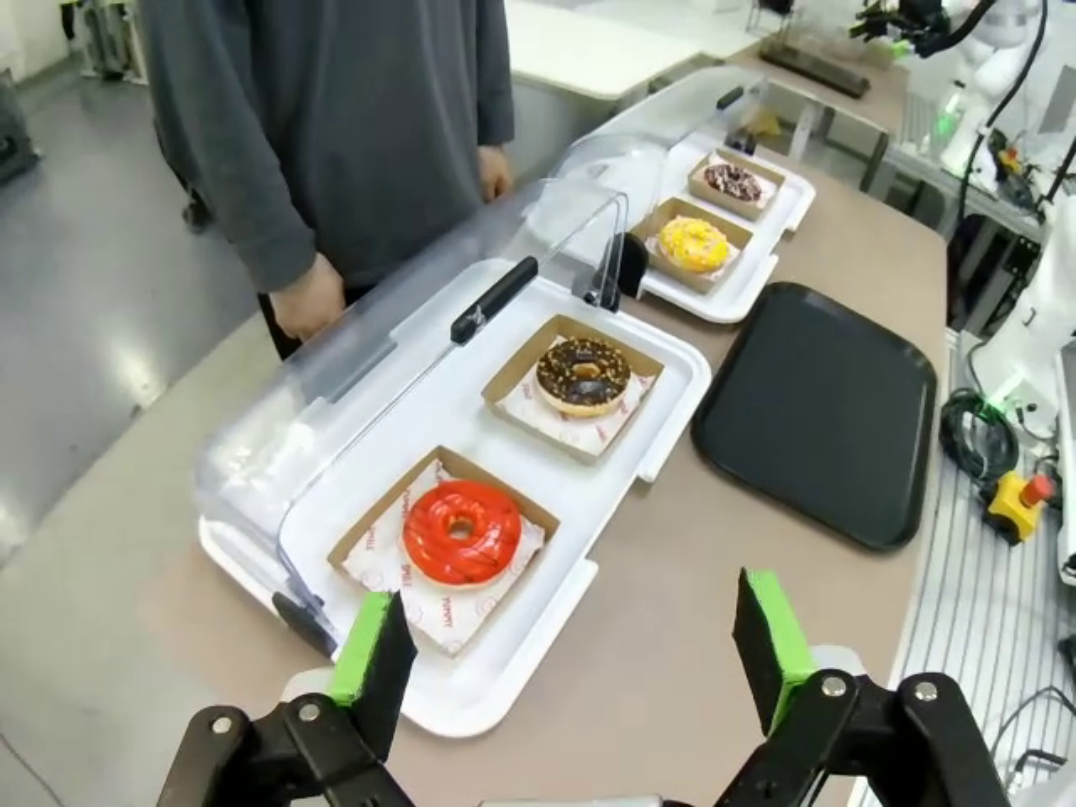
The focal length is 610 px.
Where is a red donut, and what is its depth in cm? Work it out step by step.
Location: (464, 528)
Edges: (407, 515), (514, 550)
Span in pixels = sqrt((514 - 407)^2 + (550 - 515)^2) = 113 px
Actual span: about 8.9 cm
Distance = focal length * actual span / span in pixels = 610 * 8.9 / 113 = 48.0 cm
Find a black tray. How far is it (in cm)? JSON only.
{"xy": [816, 412], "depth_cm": 62.8}
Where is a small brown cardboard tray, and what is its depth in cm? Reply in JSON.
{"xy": [685, 278], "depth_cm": 72.8}
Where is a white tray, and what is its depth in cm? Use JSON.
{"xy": [461, 696], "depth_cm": 41.9}
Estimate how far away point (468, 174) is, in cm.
77.2
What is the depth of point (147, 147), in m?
2.521
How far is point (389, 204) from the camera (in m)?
0.718
